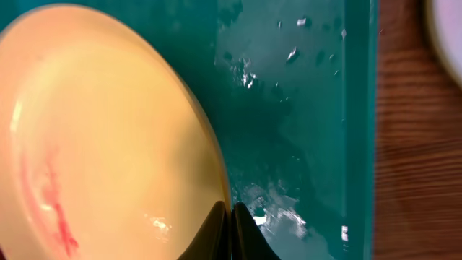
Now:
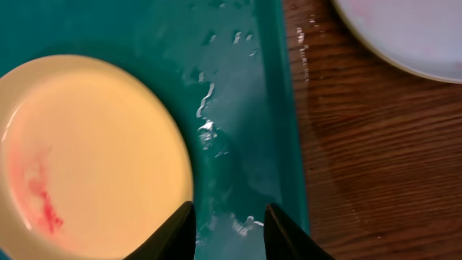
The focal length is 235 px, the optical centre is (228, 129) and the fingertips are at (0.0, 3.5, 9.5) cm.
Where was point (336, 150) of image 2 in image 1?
[405, 172]
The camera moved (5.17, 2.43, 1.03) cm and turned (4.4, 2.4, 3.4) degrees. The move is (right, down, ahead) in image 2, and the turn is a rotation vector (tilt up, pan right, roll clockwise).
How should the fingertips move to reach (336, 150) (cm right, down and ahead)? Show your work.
Same point in image 1: (405, 172)
Lens distortion: small
Corrected for the turn = (405, 172) rotated by (-4.4, -2.4, -3.4) degrees = (395, 179)
Disparity in x = 395 − 336 = 59 px
Pixels from centre = 395 − 228 = 167 px
Depth = (focal length × move right − pixels from centre × move ahead) ÷ disparity = (235 × 5.17 − 167 × 1.03) ÷ 59 = (1214.95 − 172.01) ÷ 59 = 1042.94 ÷ 59 = 17.7 cm
Right of the camera = (x − centre x) × depth ÷ focal length = (336 − 228) × 17.7 ÷ 235 = 8.1 cm
Down from the camera = (y − centre y) × depth ÷ focal length = (150 − 129) × 17.7 ÷ 235 = 1.6 cm
From the fingertips = (right, down, depth) − fingertips = (8.1, 1.6, 17.7) − (0.0, 3.5, 9.5) = (8.1, -1.9, 8.2) cm
Between the fingers? no
